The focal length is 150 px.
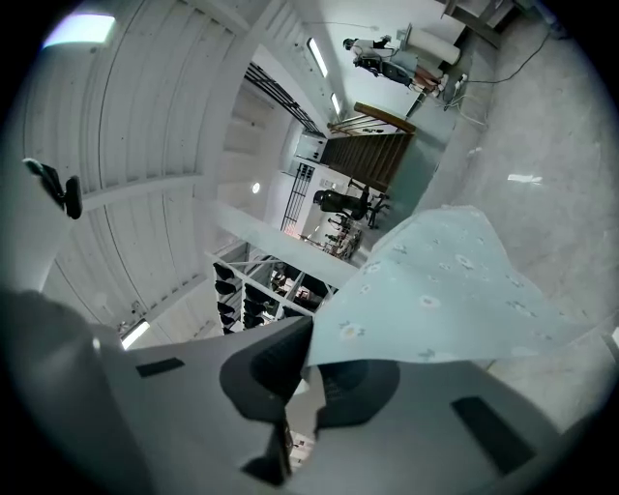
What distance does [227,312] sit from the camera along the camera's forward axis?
5.461ft

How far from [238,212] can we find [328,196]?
1.305 m

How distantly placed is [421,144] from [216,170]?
9.339 ft

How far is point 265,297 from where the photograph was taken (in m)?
1.315

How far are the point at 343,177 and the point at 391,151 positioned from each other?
4.019 feet

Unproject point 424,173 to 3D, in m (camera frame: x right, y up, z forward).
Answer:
(1.189, 0.790, 1.258)

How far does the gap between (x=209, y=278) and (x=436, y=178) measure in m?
3.800

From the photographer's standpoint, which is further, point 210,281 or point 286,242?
point 210,281

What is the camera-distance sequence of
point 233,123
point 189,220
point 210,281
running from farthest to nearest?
point 233,123 → point 210,281 → point 189,220

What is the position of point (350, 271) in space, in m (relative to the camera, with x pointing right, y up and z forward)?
(0.428, -0.271, 1.630)

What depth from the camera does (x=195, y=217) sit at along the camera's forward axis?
188.4 centimetres

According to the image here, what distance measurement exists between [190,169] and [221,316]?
2081 millimetres

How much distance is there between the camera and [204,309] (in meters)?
3.094

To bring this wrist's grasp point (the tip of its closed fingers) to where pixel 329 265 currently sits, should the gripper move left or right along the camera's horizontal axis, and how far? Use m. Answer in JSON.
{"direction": "right", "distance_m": 0.190}

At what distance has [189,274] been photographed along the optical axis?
2.256 metres

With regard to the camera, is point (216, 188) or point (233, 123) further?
point (233, 123)

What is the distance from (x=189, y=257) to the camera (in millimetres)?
2129

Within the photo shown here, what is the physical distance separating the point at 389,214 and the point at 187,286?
3686 millimetres

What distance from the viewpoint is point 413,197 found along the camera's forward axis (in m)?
1.370

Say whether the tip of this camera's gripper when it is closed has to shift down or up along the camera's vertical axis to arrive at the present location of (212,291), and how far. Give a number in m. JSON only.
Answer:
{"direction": "down", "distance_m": 0.937}

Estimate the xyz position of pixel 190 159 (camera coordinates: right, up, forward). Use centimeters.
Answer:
(-158.2, 113.9, 140.1)

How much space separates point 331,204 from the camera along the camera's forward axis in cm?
225.4

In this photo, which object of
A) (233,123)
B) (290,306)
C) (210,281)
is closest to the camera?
(290,306)

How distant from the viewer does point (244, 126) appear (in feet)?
15.973

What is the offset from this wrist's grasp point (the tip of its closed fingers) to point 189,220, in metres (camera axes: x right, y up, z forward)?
(-1.893, 0.459, 1.750)

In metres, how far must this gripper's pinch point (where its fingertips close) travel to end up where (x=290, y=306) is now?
1.260

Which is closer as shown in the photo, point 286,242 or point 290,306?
point 290,306
